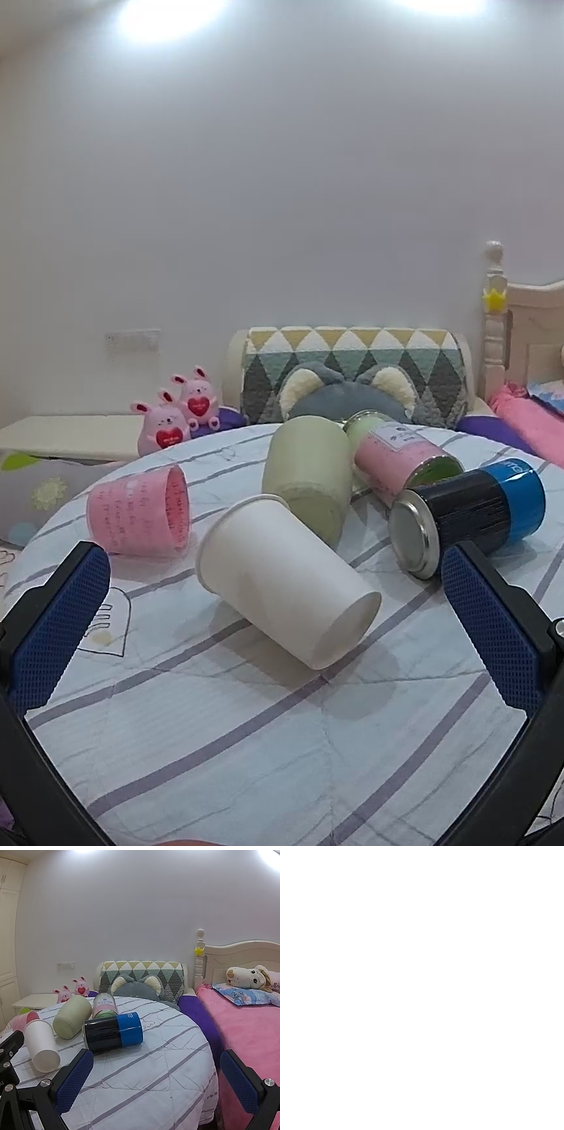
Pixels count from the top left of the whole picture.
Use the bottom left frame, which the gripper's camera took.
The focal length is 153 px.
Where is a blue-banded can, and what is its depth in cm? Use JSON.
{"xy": [114, 1032], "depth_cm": 26.3}
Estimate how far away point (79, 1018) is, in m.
0.323
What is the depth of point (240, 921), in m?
1.065
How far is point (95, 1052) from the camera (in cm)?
26.3
